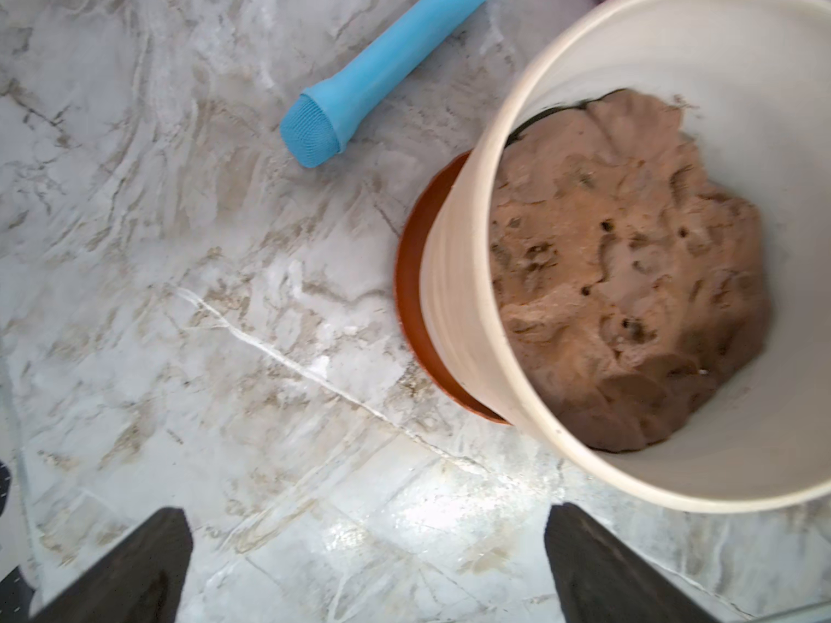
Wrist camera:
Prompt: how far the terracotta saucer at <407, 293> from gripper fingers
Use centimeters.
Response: 21.7 cm

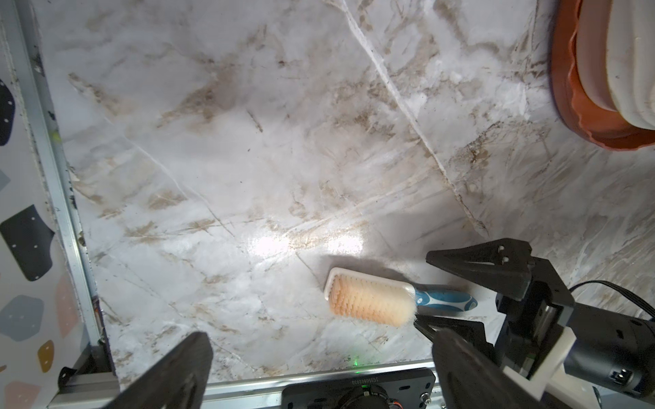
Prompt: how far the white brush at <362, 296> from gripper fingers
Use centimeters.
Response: 13.2 cm

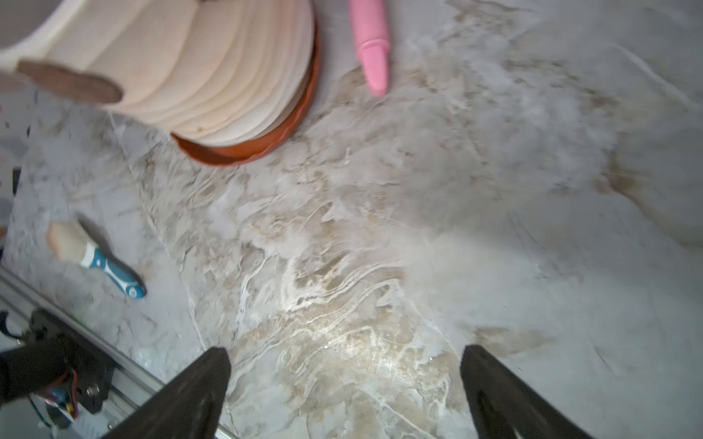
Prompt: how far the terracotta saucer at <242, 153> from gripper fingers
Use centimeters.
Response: 23.9 cm

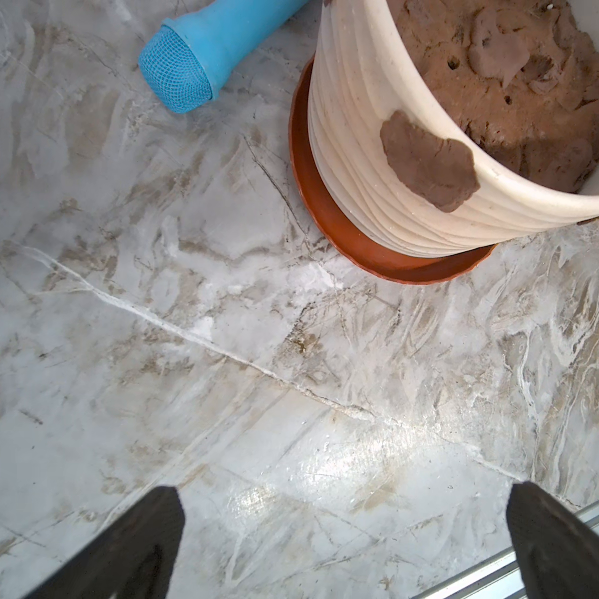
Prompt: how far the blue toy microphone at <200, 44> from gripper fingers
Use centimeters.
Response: 27.7 cm

